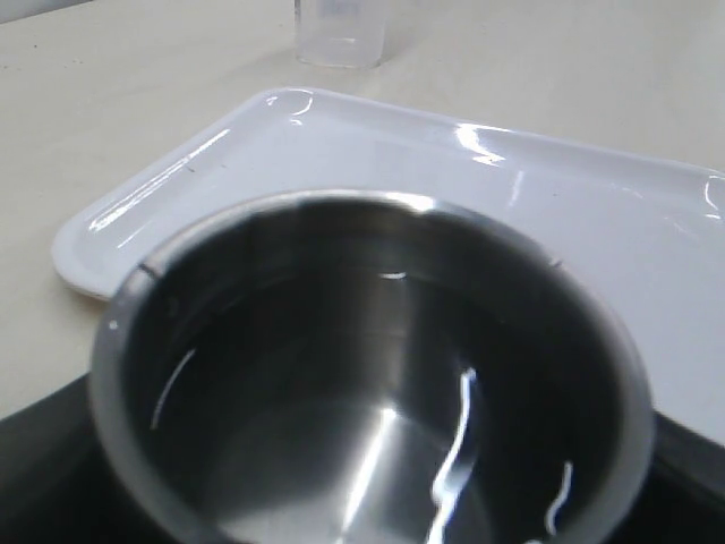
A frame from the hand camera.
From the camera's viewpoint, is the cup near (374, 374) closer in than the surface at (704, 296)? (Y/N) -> Y.
